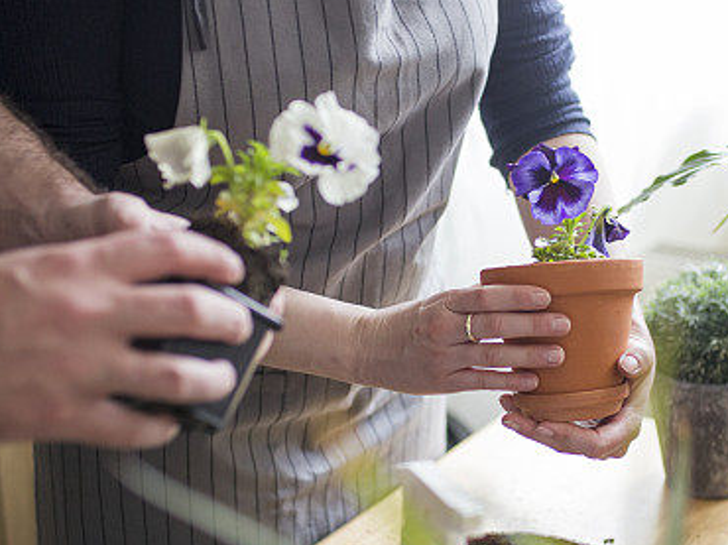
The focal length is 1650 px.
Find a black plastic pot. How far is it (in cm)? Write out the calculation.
Pixel: (217, 351)
Endpoints: (178, 420), (262, 305)
Size in the image = √((262 - 178)² + (420 - 305)²) = 142 px
True size ≈ 8.0 cm
Depth = focal length · true size / size in the image = 1650 · 8.0 / 142 = 93.0 cm
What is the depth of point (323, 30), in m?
1.451
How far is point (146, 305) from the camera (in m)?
0.883
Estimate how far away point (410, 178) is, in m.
1.564
